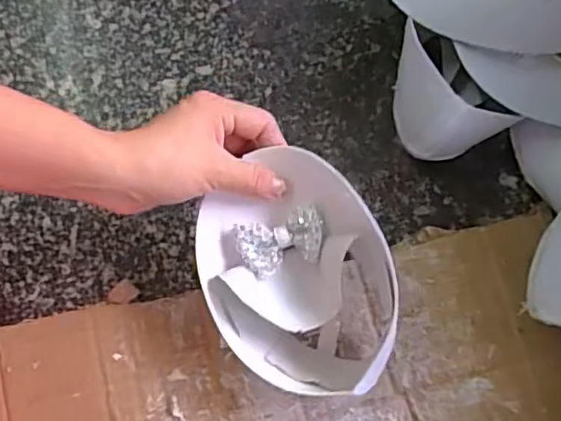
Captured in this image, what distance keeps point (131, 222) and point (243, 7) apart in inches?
7.50

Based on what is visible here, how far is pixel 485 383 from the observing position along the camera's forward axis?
39.9cm

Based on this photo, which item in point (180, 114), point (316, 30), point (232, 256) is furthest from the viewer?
point (316, 30)

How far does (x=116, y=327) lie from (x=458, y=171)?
27.0 cm

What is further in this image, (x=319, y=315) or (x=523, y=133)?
(x=523, y=133)

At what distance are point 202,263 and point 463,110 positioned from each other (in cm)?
19.4

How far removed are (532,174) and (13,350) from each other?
38.7 centimetres

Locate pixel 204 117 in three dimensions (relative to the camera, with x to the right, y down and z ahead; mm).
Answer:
(-44, -53, 340)

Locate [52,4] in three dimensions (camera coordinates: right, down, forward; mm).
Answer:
(-181, -164, 470)

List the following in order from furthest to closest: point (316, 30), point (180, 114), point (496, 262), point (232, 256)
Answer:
point (316, 30) → point (496, 262) → point (232, 256) → point (180, 114)

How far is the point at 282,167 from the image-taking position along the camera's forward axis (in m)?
0.371

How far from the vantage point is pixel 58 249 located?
16.87 inches

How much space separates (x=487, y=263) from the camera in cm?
41.4

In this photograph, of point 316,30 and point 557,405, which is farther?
point 316,30

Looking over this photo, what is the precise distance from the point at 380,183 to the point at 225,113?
145 millimetres

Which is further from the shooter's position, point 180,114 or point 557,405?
point 557,405

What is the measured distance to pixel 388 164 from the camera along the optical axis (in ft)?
1.451

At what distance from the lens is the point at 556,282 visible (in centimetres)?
37.7

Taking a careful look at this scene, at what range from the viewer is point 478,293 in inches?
16.15

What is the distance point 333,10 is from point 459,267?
220mm

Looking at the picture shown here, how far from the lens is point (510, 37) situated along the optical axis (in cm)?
38.0

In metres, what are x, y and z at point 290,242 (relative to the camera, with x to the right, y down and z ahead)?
(0.006, 0.020, 0.367)

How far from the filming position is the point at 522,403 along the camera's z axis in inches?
15.56
